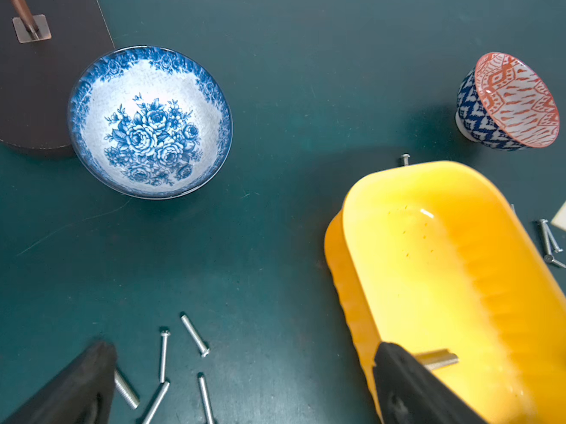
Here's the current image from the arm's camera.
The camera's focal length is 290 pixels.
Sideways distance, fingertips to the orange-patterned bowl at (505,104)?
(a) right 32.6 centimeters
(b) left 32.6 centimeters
a
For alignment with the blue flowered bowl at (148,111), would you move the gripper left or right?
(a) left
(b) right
a
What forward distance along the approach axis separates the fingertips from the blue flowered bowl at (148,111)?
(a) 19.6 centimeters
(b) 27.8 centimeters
a
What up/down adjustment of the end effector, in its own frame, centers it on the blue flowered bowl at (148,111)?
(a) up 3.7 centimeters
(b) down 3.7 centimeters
a
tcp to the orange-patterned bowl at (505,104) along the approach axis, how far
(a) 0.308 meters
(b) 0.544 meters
a
